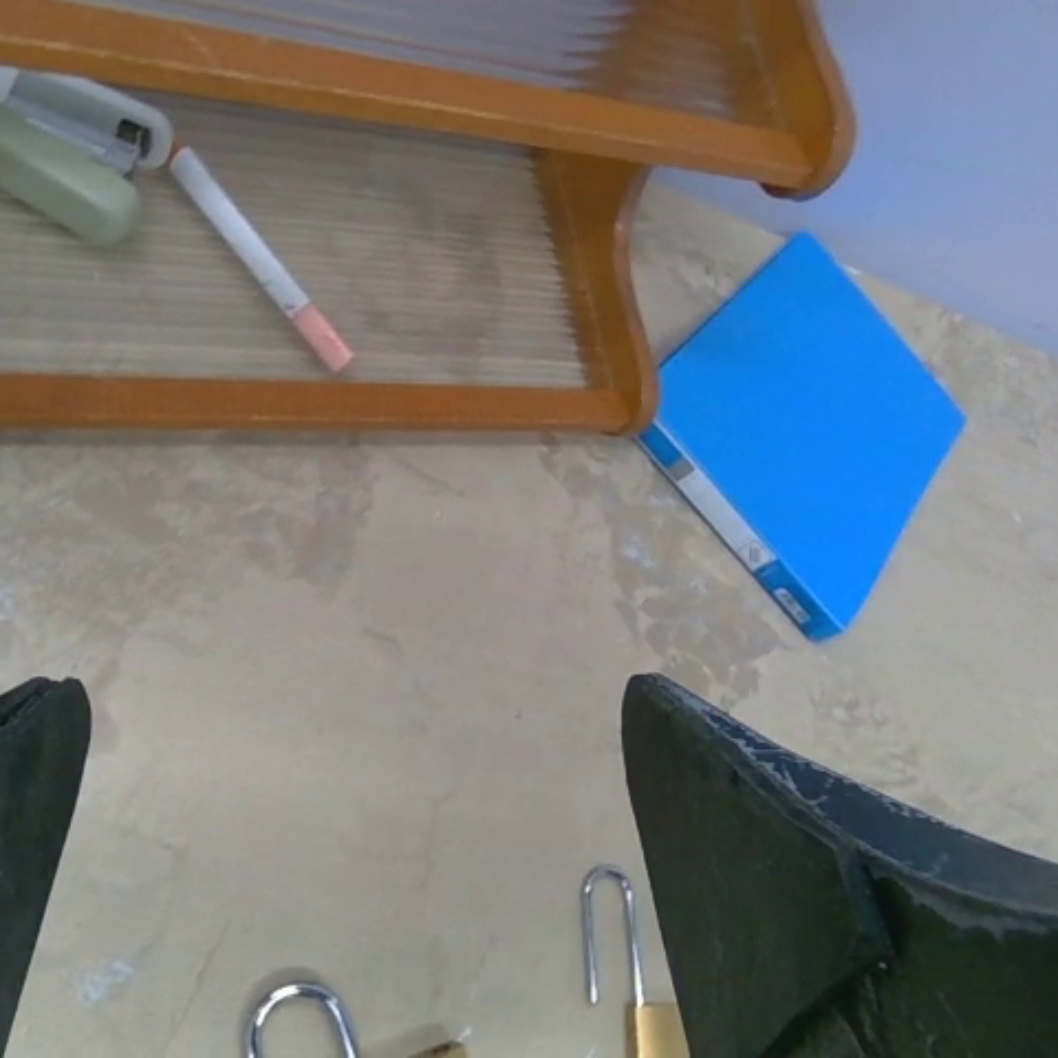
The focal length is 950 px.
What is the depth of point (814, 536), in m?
0.491
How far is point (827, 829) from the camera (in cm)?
8.5
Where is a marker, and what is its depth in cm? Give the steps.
Position in the image: (201, 186)
Endpoints: (174, 153), (344, 366)
Size in the image = sqrt((344 - 174)^2 + (366 - 153)^2) = 273 px
Physical size: about 11.9 cm
Distance = focal length * physical size / size in the image = 950 * 11.9 / 273 = 41.4 cm
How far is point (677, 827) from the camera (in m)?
0.119
